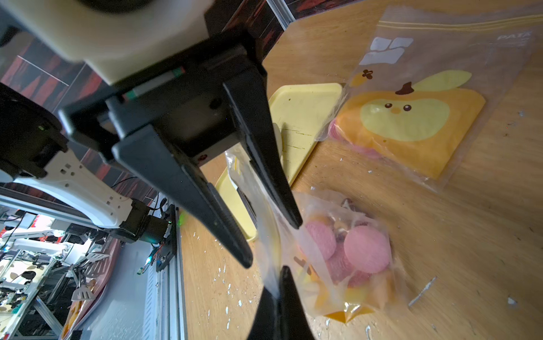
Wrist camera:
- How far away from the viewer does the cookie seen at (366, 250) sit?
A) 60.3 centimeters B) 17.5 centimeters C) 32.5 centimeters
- B) 17.5 centimeters
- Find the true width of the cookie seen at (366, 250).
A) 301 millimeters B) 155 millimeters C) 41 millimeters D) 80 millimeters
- C) 41 millimeters
